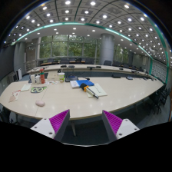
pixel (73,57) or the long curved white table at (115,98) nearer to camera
the long curved white table at (115,98)
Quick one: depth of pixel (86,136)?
0.90 m
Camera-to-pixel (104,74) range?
2.90 m
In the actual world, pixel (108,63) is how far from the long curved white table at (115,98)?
3.50 m
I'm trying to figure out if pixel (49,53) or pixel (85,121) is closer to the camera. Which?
pixel (85,121)
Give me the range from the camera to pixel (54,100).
0.56 m
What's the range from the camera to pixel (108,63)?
3.70 m
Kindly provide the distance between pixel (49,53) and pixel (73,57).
2.08 m
